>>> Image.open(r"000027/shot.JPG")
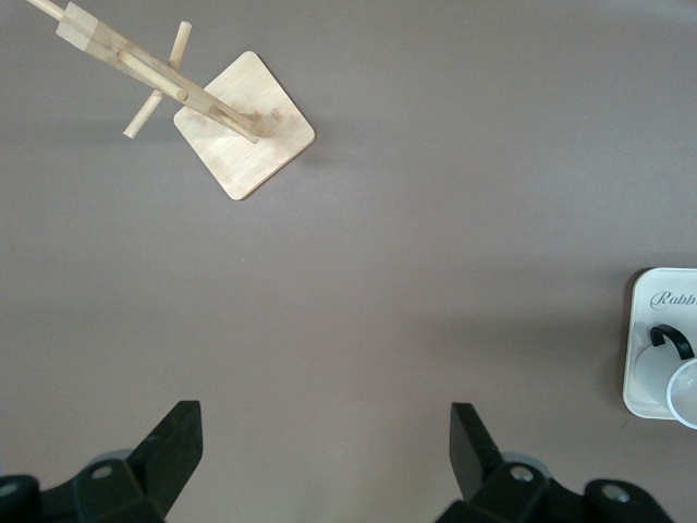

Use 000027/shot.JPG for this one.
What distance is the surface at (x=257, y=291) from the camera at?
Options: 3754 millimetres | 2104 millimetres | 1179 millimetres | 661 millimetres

661 millimetres

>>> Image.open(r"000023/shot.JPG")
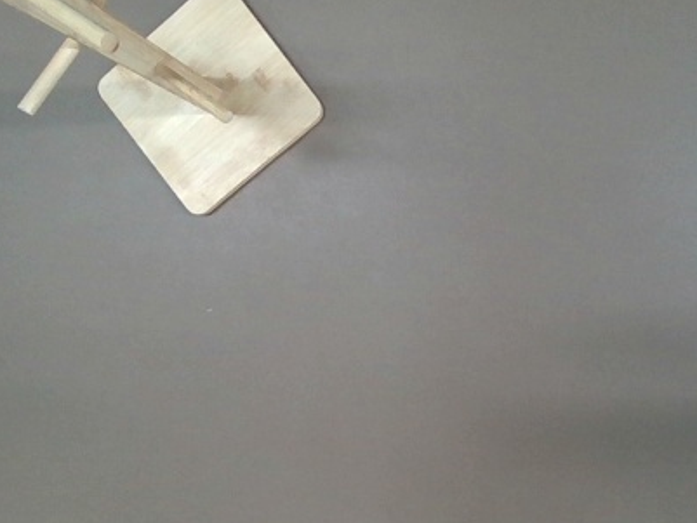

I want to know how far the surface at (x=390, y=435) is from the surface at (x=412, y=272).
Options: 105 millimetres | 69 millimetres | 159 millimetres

159 millimetres

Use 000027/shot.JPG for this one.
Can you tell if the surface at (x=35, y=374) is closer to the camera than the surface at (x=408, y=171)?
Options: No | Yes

No

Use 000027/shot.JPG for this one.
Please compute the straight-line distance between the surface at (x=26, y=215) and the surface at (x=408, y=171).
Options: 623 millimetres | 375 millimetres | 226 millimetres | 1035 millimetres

623 millimetres

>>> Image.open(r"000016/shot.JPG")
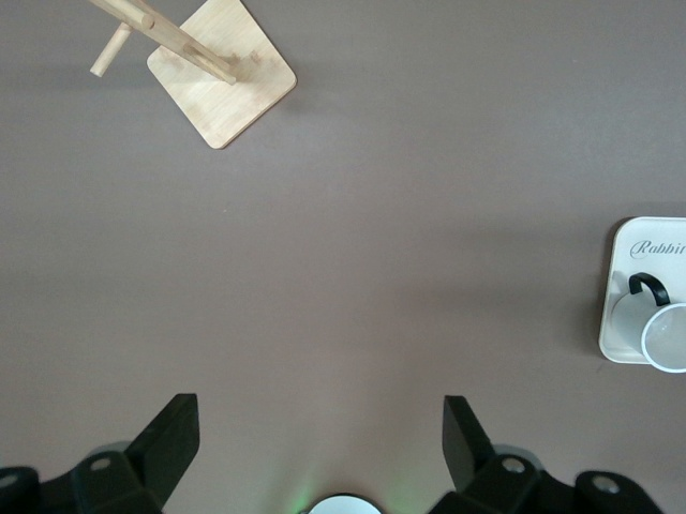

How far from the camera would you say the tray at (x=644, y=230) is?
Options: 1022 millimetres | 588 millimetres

588 millimetres

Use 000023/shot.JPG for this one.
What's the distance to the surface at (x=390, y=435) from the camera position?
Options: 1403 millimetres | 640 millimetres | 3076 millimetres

640 millimetres

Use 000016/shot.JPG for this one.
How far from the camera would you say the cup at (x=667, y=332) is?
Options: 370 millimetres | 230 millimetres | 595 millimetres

595 millimetres

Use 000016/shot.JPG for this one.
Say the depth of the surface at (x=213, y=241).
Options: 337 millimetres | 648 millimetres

648 millimetres

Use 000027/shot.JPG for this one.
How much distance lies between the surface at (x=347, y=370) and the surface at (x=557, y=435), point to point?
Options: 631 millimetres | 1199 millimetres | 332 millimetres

332 millimetres

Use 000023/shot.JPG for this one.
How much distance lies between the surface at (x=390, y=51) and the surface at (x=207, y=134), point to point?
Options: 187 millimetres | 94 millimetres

187 millimetres

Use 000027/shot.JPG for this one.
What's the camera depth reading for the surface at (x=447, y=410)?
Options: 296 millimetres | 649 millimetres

649 millimetres

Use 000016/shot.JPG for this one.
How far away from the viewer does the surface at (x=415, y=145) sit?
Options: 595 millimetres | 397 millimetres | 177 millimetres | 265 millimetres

595 millimetres

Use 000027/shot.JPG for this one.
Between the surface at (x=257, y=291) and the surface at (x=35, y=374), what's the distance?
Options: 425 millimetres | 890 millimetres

425 millimetres

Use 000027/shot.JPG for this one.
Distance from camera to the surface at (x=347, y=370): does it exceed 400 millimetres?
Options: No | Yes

Yes

